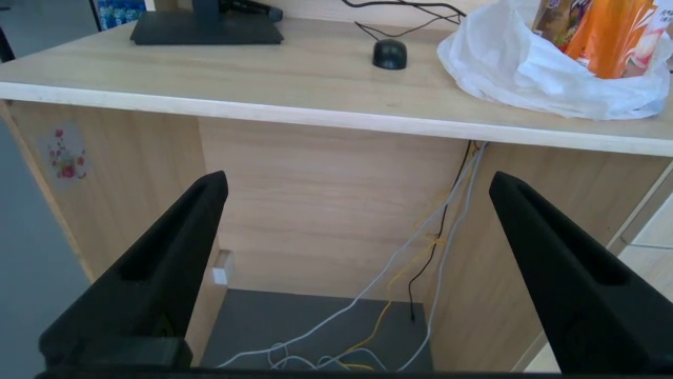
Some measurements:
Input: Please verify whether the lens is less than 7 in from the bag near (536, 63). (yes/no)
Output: no
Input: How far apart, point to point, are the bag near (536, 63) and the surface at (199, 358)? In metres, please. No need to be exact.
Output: I get 1.15 m.
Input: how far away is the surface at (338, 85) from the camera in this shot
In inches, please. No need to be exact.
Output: I'd estimate 16 in.
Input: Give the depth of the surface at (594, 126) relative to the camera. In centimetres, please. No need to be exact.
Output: Roughly 37 cm from the viewpoint.
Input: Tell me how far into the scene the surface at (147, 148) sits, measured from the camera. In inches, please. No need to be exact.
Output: I'd estimate 26 in.
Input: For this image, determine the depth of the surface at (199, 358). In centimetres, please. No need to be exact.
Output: Roughly 107 cm from the viewpoint.
